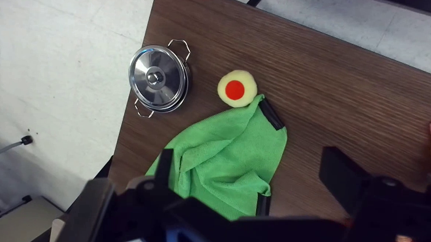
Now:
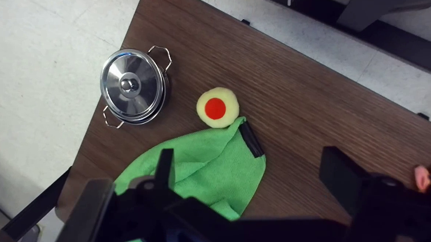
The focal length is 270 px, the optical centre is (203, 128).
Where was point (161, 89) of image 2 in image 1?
[184, 78]
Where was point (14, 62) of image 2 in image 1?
[42, 67]
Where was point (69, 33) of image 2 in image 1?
[88, 32]
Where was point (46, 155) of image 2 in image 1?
[83, 150]
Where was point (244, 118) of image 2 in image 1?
[262, 95]
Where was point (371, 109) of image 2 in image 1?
[383, 73]
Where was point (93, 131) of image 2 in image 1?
[128, 123]
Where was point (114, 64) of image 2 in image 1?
[140, 61]
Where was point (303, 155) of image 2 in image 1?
[321, 124]
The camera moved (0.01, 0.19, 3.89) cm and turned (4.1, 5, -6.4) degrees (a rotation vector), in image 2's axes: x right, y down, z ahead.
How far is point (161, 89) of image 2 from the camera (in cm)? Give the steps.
Match in image 1: (184, 78)
Lens distortion: small
Without the rotation = (184, 78) rotated by (-4.1, -5, 6.4) degrees = (165, 94)
Disparity in y = 94 - 89 = 5 px, too small to triangulate
Depth ≈ 38.3 cm
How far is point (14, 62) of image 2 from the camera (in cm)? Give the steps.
Match in image 1: (42, 67)
Lens distortion: small
Without the rotation = (42, 67) rotated by (-4.1, -5, 6.4) degrees = (19, 65)
Disparity in x = 19 - 14 = 5 px, too small to triangulate
Depth ≈ 149.8 cm
